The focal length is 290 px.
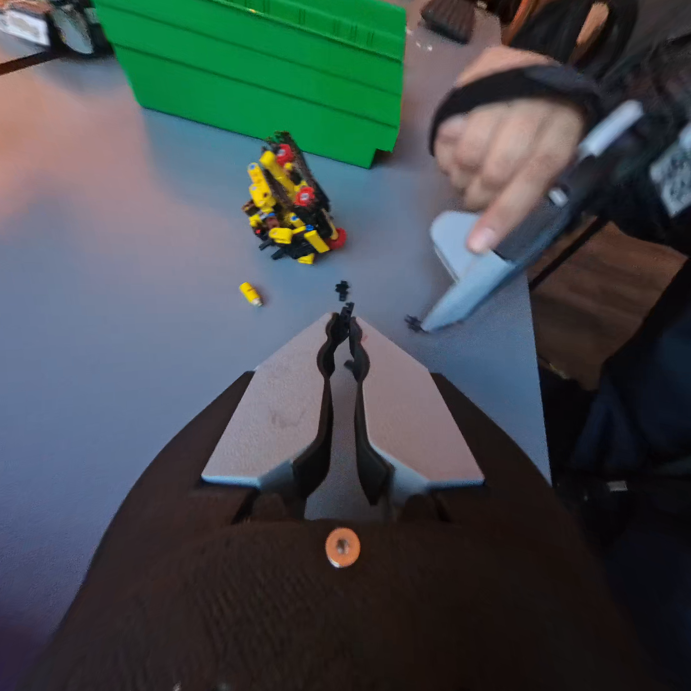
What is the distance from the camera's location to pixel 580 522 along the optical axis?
0.932ft

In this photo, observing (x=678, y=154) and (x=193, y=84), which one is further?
(x=193, y=84)

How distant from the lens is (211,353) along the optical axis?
0.615 feet

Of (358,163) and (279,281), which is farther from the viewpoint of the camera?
(358,163)

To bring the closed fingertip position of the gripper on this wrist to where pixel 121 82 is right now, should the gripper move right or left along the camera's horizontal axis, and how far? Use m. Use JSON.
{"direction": "left", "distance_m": 0.260}

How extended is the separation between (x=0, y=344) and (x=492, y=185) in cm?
30.6

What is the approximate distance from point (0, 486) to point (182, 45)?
14.37 inches

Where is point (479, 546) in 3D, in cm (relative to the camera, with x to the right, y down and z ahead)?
(2.3, 3.5, 5.0)

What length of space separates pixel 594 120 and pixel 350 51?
0.211 meters

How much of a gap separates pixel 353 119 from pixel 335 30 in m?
0.203

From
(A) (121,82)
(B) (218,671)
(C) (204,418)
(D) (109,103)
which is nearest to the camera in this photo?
(B) (218,671)

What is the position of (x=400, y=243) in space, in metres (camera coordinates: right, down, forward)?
(0.054, -0.100, 0.284)

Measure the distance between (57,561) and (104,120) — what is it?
0.383 meters

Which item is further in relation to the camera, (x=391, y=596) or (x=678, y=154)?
(x=678, y=154)

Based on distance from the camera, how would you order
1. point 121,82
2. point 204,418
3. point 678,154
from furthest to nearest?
point 121,82 → point 678,154 → point 204,418

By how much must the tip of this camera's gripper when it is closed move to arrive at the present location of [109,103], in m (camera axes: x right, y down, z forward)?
(-0.253, -0.246, 0.160)

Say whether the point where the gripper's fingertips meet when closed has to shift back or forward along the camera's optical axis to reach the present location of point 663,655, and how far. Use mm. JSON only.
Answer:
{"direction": "forward", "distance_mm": 65}

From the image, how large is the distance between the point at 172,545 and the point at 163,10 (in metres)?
0.396

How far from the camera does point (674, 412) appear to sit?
25.9cm

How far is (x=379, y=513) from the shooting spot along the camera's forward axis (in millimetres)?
158

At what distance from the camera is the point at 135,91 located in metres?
0.304

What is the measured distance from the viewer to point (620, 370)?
317mm

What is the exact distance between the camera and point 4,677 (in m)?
0.106

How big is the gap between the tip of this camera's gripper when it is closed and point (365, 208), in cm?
19.8

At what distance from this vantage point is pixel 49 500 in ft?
0.442

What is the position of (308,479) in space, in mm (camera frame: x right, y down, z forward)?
(-9, 33, 72)

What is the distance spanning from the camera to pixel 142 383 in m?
0.169
